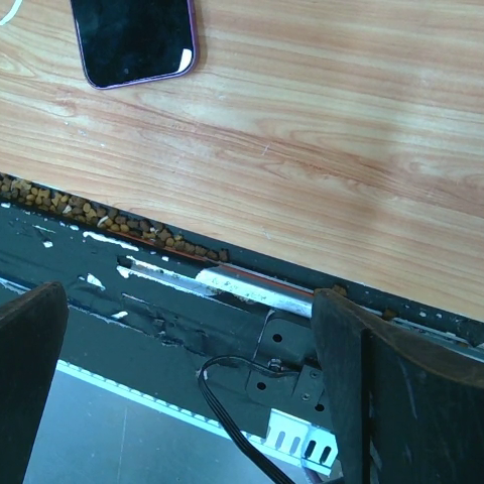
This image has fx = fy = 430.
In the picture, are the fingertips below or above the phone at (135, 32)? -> below
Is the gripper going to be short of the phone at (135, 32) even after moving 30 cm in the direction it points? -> no
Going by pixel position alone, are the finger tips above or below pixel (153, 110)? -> below
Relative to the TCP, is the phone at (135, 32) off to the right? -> no
